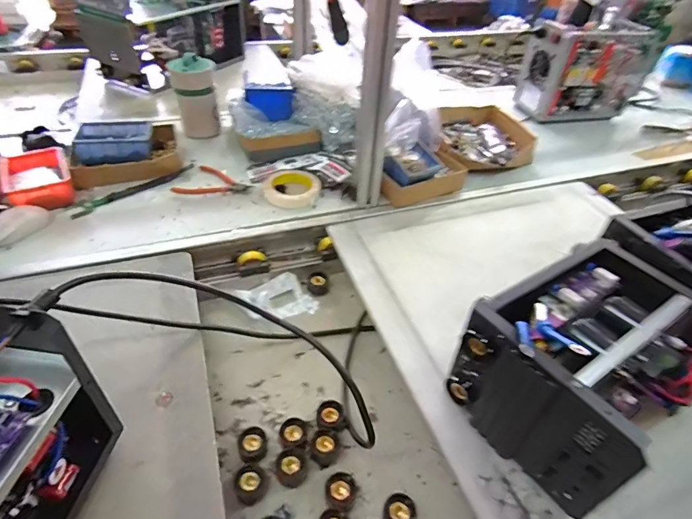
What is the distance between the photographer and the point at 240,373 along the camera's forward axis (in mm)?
619

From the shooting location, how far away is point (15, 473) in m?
0.316

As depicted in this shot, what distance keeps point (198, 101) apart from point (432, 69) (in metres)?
1.061

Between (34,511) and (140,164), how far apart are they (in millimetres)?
620

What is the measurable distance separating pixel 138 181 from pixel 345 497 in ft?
2.223

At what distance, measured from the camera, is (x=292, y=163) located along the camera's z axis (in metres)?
0.885

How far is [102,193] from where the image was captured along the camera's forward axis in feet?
2.593

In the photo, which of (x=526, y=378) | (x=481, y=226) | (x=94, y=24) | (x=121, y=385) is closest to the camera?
(x=526, y=378)

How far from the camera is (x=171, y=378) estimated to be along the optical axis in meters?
0.520

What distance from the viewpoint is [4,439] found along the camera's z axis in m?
0.318

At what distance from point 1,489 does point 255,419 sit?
29.7cm

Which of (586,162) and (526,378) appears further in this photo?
(586,162)

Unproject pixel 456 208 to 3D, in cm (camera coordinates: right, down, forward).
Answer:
(21.9, -10.2, 83.2)

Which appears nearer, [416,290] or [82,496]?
[82,496]

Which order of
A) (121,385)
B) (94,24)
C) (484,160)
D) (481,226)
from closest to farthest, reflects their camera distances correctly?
1. (121,385)
2. (481,226)
3. (484,160)
4. (94,24)

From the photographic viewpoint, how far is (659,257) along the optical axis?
0.513 m

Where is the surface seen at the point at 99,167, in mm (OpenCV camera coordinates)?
(-474, -177, 806)

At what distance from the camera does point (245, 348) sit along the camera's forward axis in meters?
0.646

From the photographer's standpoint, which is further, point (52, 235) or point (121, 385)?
point (52, 235)

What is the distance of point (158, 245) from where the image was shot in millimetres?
690

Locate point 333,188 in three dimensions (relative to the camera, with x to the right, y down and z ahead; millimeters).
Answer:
(-25, -140, 827)

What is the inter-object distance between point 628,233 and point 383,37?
0.438 meters

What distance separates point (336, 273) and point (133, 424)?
1.336ft
